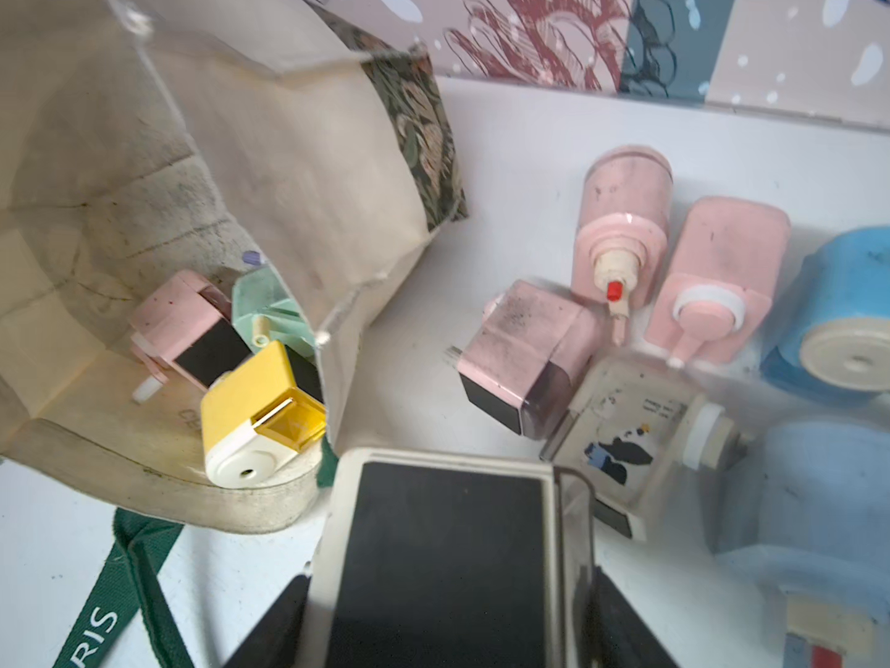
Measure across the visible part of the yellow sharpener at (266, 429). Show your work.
Physical size ≈ 7.1 cm
Opposite edges: (226, 374), (289, 460)
Apparent size = √((289 - 226)² + (460 - 374)²) = 107 px
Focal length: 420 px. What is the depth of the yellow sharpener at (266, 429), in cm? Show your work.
Distance = focal length × physical size / apparent size = 420 × 7.1 / 107 = 27.9 cm
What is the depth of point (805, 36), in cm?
36.6
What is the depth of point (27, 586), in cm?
30.9
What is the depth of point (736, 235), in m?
0.233
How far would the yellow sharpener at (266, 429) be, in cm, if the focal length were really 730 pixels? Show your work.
Distance = focal length × physical size / apparent size = 730 × 7.1 / 107 = 48.4 cm
